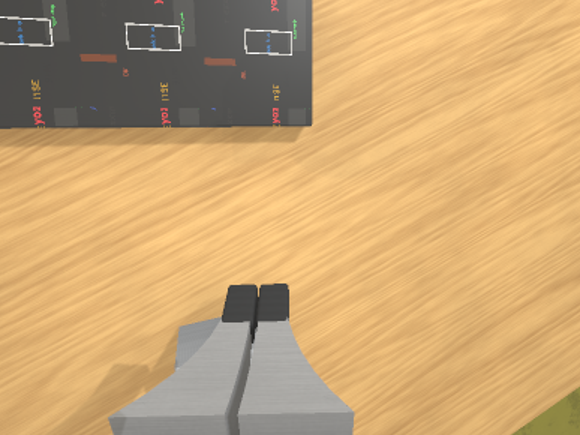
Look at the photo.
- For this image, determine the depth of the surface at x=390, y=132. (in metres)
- Roughly 0.218 m from the viewpoint.
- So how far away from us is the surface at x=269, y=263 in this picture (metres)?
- Close to 0.219 m.
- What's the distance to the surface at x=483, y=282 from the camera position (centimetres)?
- Roughly 25.7 cm from the viewpoint.
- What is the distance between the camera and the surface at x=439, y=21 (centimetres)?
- The camera is 21.0 cm from the surface at x=439, y=21.
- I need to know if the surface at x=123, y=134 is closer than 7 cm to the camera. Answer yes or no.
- No
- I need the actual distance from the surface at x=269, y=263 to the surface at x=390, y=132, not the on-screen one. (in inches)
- I'd say 4.1 in.
